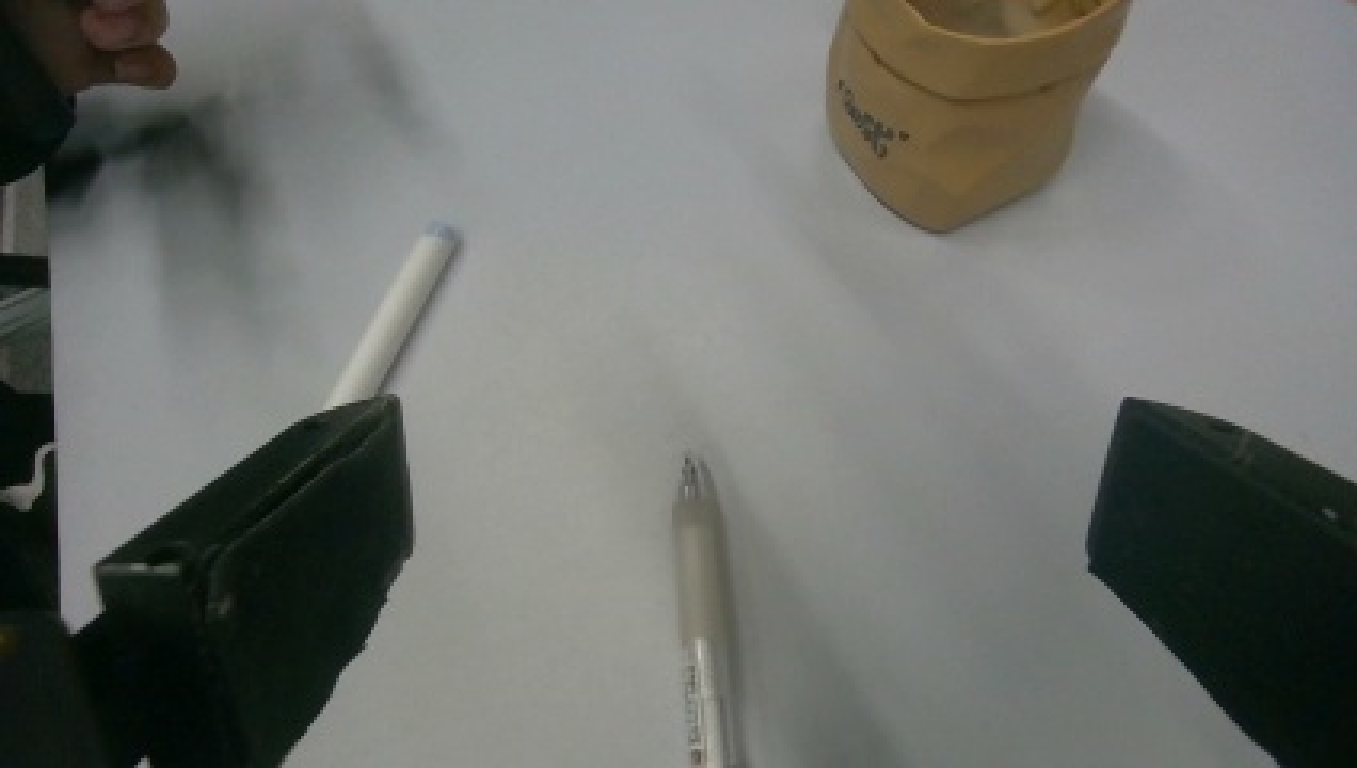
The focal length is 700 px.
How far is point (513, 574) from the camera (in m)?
0.21
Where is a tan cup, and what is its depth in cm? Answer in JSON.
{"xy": [964, 75], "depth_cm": 18.2}
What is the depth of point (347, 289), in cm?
26.7
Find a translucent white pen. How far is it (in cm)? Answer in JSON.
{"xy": [705, 612], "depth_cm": 18.9}
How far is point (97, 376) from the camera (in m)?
0.27
